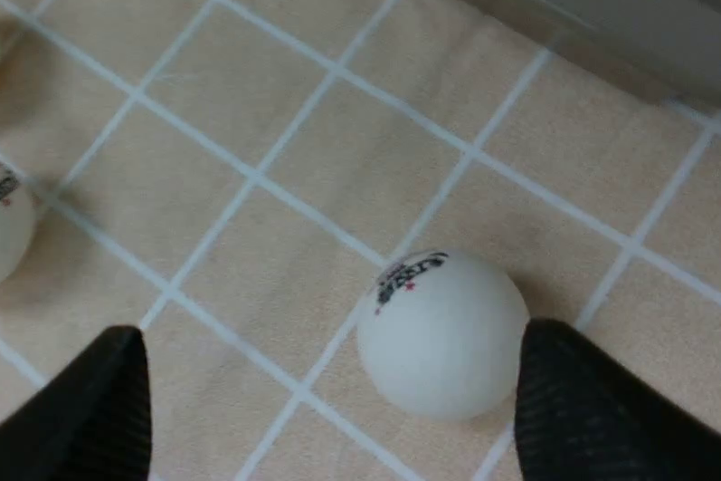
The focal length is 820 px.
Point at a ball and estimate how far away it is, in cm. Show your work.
Location: (443, 316)
Edges: (423, 416), (454, 252)
Size in the image = sqrt((454 - 423)^2 + (416 - 252)^2) = 167 px
True size: about 3.7 cm
Distance = focal length * true size / size in the image = 820 * 3.7 / 167 = 18.2 cm
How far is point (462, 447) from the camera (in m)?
0.20
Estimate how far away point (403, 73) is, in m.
0.24
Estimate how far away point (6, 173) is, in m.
0.22
